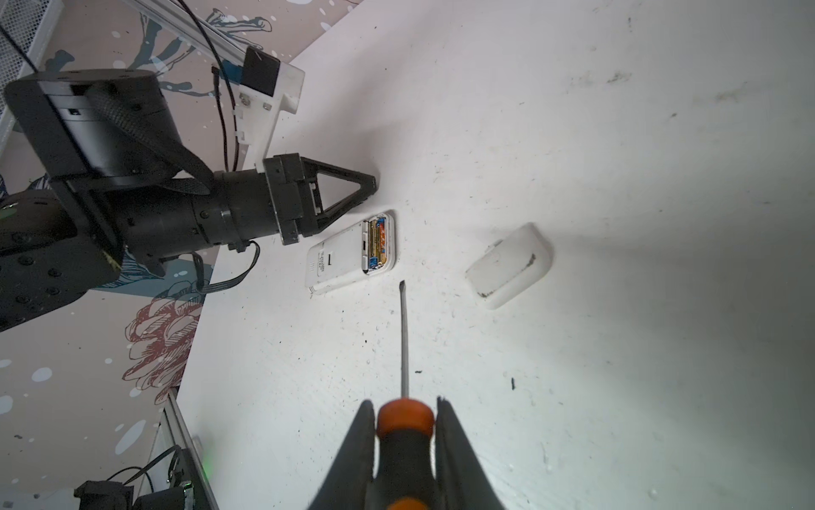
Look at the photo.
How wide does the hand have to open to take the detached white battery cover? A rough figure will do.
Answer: Somewhere near 3 centimetres.
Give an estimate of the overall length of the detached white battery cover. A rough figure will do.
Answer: I'd say 5 centimetres.
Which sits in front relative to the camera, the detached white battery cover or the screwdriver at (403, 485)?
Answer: I'd say the screwdriver.
